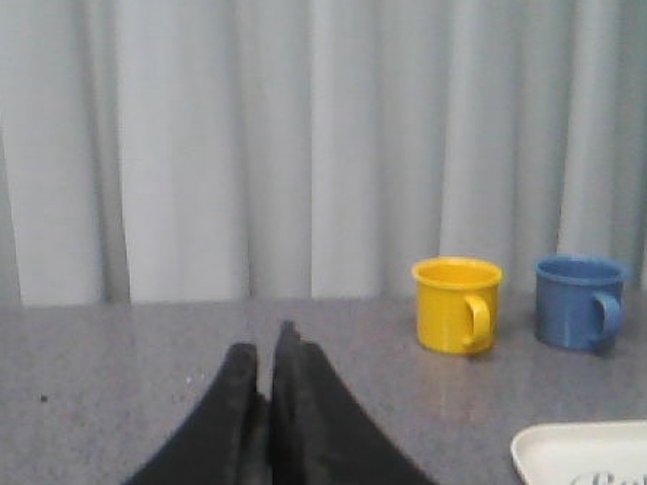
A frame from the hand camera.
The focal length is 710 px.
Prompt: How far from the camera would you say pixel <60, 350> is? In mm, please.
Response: 659 mm.

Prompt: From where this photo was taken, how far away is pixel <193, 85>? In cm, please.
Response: 70.8 cm.

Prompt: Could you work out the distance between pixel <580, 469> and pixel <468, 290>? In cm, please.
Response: 18.1 cm.

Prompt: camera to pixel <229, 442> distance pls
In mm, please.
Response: 86 mm.

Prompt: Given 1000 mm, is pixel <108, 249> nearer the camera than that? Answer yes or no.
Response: Yes.

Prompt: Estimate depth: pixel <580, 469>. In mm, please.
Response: 469 mm.

